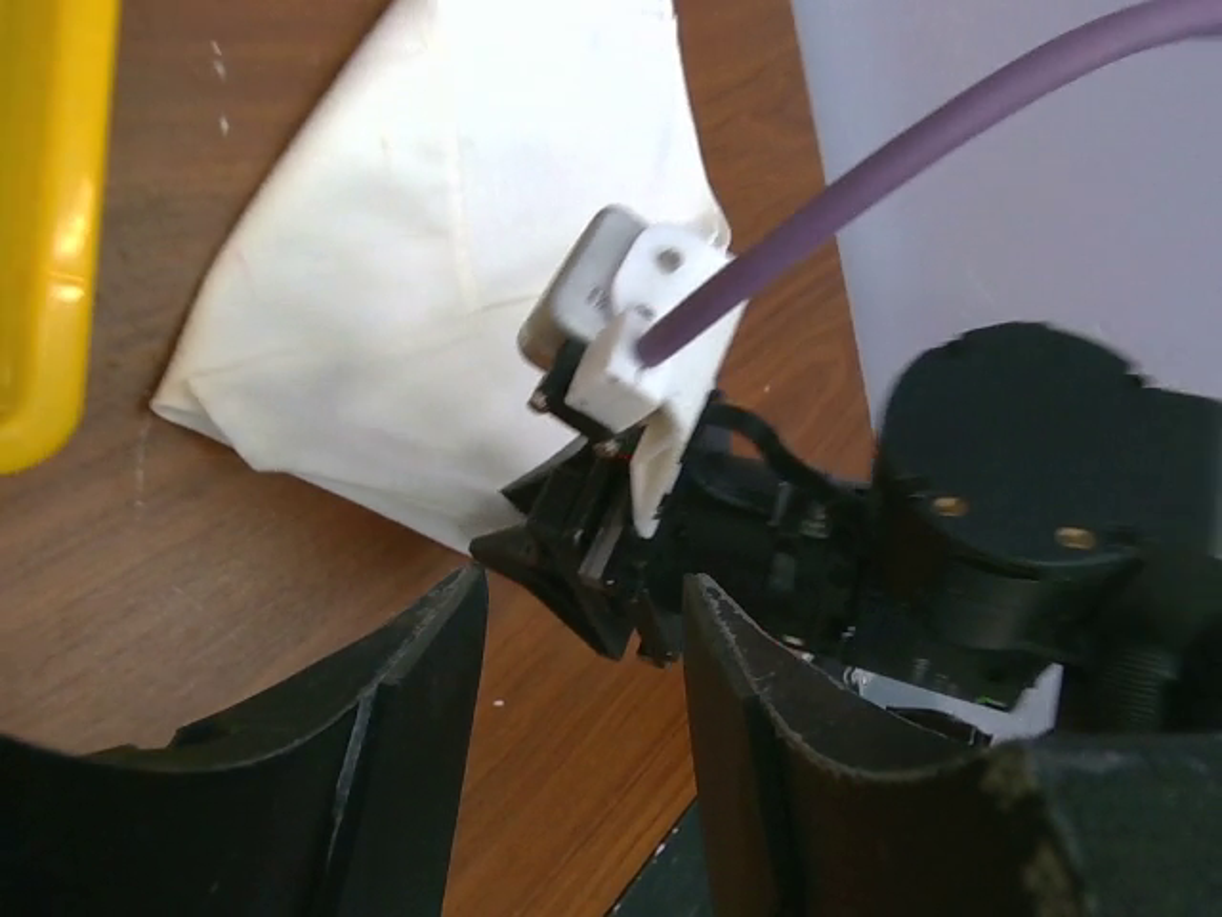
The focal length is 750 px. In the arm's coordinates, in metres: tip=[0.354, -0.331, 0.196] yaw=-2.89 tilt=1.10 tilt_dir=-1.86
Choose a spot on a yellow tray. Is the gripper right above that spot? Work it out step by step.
Yellow tray: at (39, 230)
Spot straight below the gripper: (246, 538)
Offset right in the image ~ -0.072 m
Offset up in the image ~ 0.080 m
Image right, in the arm's axes = (cos(yaw), sin(yaw)) = (cos(-2.89), sin(-2.89)) = (-0.969, -0.249)
Image up, in the arm's axes = (-sin(yaw), cos(yaw)) = (0.249, -0.969)
Move = offset right * image right + offset up * image up = -0.072 * (-0.969, -0.249) + 0.080 * (0.249, -0.969) = (0.090, -0.060) m
New position = tip + move = (0.354, -0.331) + (0.090, -0.060) = (0.444, -0.391) m
Length of the move = sqrt(0.090**2 + (-0.060)**2) = 0.108 m
Lined up (within 0.02 m)? 0.108 >= 0.02, so no
